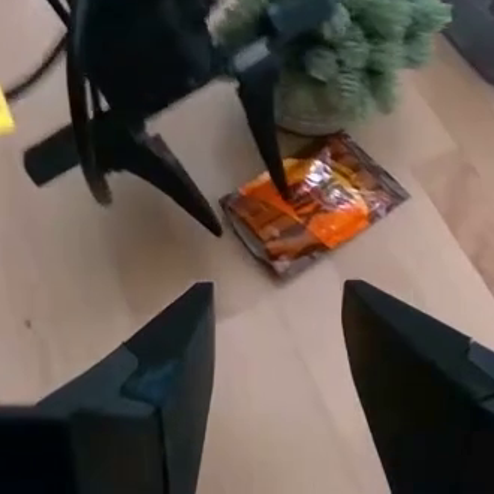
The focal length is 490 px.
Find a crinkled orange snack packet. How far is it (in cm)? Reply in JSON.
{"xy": [312, 205], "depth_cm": 34.3}
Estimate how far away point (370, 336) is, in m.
0.09
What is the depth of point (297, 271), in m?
0.34
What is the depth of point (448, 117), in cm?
40.3
